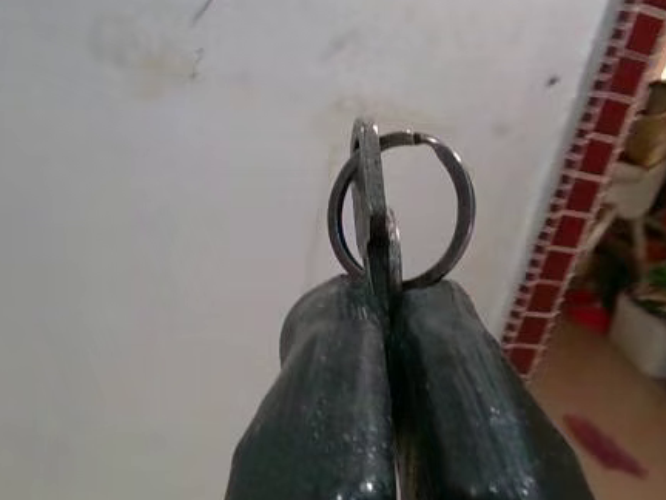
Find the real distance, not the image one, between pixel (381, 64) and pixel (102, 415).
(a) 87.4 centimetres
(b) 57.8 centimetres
b

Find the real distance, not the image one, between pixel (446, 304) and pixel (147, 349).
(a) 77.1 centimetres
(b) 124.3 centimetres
a

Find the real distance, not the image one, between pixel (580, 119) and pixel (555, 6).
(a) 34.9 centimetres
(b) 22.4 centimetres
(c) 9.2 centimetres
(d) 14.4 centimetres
d

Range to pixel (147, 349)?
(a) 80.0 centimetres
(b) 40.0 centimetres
a

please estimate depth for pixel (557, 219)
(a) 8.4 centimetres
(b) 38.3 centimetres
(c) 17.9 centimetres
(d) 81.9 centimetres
d

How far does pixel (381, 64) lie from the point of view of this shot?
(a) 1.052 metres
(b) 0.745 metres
b

